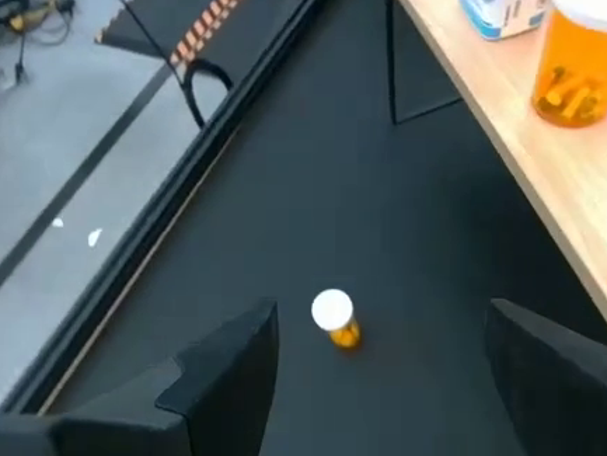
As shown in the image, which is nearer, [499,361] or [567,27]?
[499,361]

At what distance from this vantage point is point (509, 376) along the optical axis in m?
0.087

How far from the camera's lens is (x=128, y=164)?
1.727m

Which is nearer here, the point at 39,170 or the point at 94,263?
the point at 94,263

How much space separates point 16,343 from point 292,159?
1419mm

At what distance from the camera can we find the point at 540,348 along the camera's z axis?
7.6 cm

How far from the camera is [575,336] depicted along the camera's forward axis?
0.255 ft

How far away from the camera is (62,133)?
191.4cm

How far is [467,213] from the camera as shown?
0.370 metres

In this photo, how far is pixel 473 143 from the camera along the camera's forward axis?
402 mm

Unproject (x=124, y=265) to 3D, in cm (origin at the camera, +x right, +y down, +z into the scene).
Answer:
(-15.5, 3.3, 40.4)

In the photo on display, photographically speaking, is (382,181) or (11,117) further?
(11,117)

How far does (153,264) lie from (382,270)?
205 mm

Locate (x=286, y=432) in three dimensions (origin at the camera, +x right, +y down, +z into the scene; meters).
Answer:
(-0.012, 0.146, 0.321)

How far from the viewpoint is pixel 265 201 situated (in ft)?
1.394

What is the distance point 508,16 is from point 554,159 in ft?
0.286

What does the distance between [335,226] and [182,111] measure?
1.553 metres
